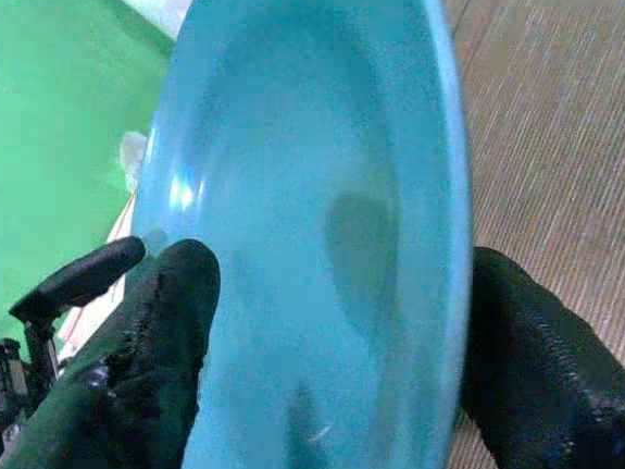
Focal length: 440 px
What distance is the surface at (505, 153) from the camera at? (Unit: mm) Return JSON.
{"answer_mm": 155}

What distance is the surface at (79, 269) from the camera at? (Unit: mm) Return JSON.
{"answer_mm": 226}

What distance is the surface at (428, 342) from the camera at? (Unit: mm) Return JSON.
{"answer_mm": 64}

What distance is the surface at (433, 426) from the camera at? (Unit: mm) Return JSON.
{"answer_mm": 61}

